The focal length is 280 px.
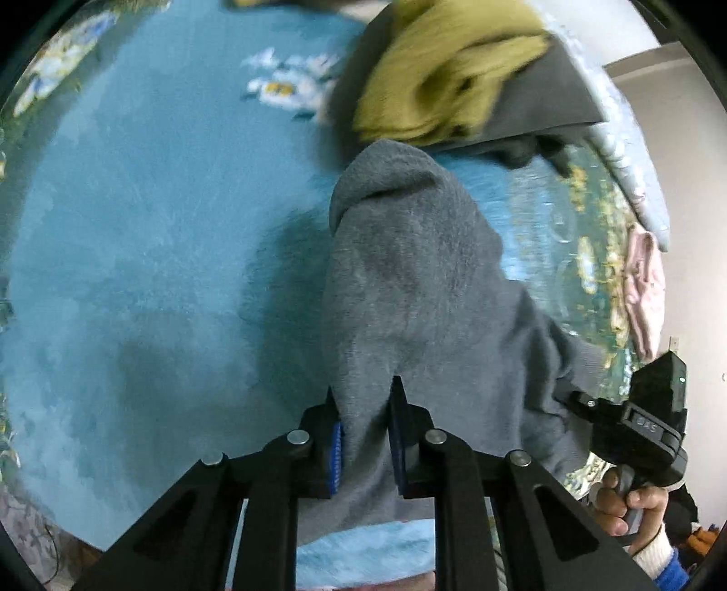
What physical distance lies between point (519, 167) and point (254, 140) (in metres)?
0.295

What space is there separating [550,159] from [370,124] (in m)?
0.325

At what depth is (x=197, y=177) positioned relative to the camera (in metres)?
0.172

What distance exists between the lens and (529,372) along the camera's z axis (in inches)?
7.40

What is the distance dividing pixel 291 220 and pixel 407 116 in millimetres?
112

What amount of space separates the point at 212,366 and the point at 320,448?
13.2 centimetres

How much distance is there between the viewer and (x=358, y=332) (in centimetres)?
11.1

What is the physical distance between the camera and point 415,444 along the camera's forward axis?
0.261 feet

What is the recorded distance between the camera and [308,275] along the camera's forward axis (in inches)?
7.63

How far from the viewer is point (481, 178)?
25.4 centimetres

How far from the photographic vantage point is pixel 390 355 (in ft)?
0.395

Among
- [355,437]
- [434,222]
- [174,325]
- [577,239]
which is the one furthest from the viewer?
[577,239]

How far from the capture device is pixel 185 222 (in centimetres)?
16.6

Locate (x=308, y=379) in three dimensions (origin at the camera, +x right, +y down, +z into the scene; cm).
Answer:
(-3.8, 5.1, 19.1)

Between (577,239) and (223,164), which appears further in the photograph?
(577,239)

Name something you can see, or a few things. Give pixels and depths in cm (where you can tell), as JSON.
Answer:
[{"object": "pale pink cloth", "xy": [645, 291]}, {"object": "grey fleecy knit garment", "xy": [418, 282], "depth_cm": 12.1}, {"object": "dark charcoal garment", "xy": [545, 105], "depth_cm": 16.7}]

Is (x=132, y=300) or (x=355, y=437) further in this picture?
(x=132, y=300)

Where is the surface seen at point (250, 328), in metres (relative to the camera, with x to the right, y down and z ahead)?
(-0.077, 0.015, 0.181)
